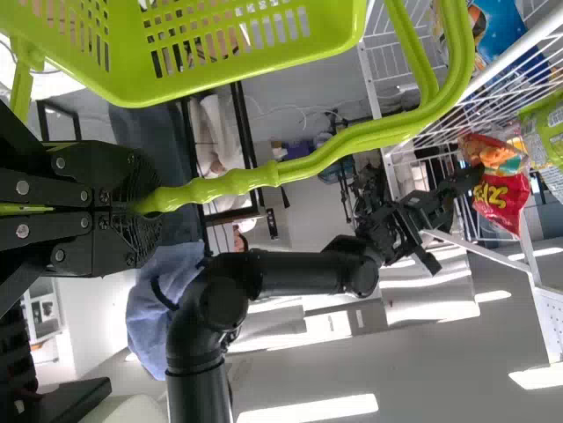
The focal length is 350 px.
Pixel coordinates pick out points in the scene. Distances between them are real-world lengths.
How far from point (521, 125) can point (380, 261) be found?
1.085 feet

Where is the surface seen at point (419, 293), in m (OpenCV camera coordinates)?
(1.604, 0.984, 3.992)

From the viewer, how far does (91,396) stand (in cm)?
27.5

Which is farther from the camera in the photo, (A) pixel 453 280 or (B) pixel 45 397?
(A) pixel 453 280

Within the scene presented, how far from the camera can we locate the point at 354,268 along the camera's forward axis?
59.9 centimetres

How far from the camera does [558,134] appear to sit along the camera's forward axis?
1.596ft

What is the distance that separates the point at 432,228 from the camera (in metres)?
0.657

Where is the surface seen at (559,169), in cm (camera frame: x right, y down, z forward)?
(41.7, -5.8, 51.1)

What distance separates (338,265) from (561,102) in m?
0.401

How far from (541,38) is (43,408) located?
18.95 inches

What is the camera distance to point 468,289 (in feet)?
12.783

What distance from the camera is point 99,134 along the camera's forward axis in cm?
285.0

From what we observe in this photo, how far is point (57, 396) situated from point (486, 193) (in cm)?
74.0

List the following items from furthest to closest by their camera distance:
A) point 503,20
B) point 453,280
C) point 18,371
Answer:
point 453,280, point 503,20, point 18,371

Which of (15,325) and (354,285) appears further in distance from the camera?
(354,285)

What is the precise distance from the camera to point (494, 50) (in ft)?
1.857

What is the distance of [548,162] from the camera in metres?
0.523

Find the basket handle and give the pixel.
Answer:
[325,158]
